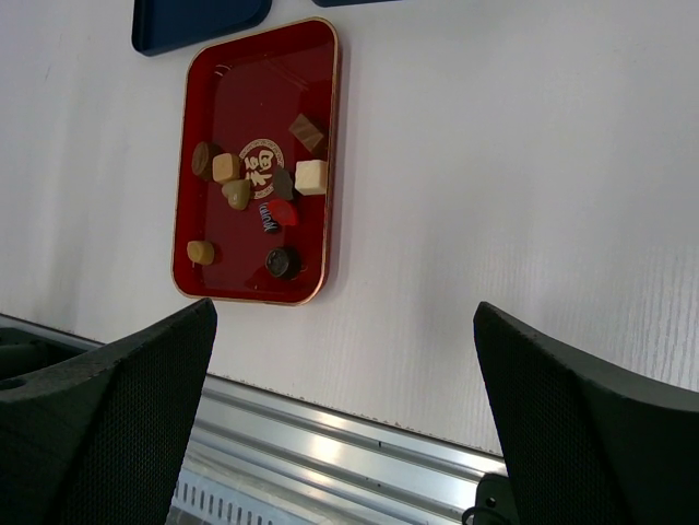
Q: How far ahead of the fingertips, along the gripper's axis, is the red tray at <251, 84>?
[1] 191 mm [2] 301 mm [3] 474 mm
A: 2
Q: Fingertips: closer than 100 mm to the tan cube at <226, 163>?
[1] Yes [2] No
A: 2
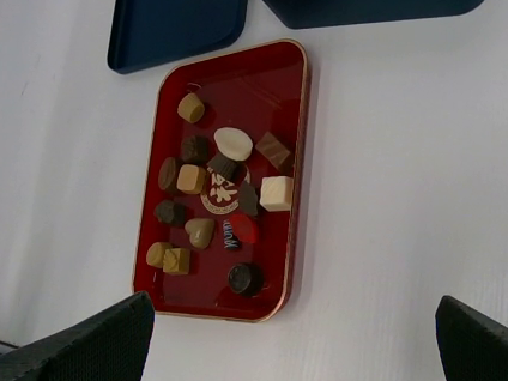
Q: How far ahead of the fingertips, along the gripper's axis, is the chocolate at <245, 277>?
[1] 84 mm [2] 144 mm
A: 2
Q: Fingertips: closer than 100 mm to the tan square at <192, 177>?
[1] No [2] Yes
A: 1
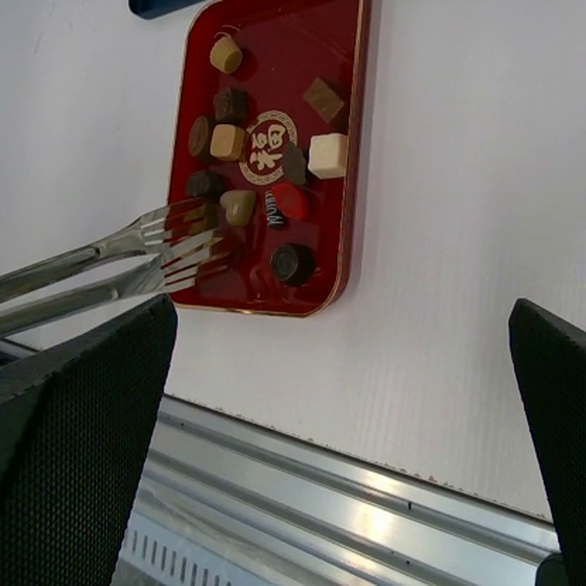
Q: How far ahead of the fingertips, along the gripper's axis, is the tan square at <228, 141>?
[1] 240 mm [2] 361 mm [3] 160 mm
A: 1
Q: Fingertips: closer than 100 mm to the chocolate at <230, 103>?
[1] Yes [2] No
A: 2
